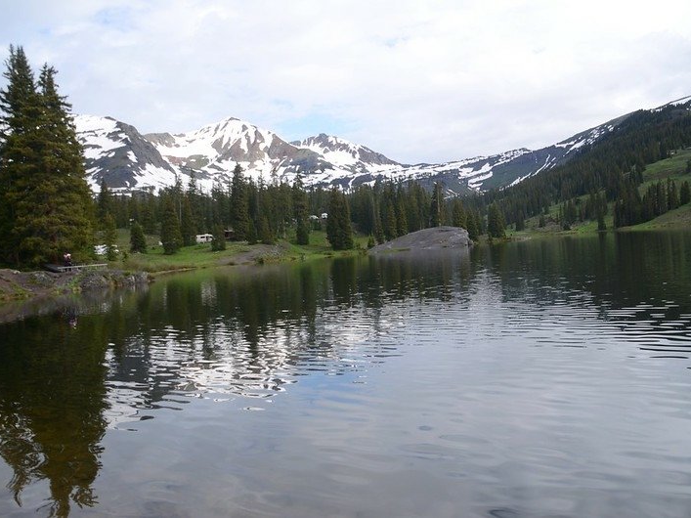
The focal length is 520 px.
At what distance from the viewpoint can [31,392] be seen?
17.7m

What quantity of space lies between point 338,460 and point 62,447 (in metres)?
6.82

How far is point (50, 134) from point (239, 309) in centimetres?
3733

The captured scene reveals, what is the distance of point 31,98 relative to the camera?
5928 centimetres

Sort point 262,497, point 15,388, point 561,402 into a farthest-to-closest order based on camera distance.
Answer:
1. point 15,388
2. point 561,402
3. point 262,497

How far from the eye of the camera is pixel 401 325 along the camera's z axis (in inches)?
1139

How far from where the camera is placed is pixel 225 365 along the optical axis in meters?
21.4

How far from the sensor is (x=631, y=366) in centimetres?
1790

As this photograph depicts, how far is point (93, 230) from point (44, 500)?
2395 inches

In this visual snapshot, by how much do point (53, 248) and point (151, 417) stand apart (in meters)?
50.7

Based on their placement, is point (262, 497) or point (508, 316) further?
point (508, 316)

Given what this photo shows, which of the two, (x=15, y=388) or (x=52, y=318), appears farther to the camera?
(x=52, y=318)

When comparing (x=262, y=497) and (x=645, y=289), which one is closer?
(x=262, y=497)

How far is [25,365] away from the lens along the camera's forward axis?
22.1 metres

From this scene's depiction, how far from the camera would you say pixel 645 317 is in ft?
86.0

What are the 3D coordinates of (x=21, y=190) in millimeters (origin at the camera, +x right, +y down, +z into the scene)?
(-36666, -7778, 58985)

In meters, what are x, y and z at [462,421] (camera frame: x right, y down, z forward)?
(3.12, 4.32, 13.66)

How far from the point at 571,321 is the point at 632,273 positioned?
22.8 m

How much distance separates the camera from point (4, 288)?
5058 centimetres

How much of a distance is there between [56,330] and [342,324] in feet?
56.4

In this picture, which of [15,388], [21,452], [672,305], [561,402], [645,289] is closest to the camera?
[21,452]

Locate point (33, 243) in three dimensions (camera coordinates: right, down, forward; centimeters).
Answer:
(-3374, -163, 5647)

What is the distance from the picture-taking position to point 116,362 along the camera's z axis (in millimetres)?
22586
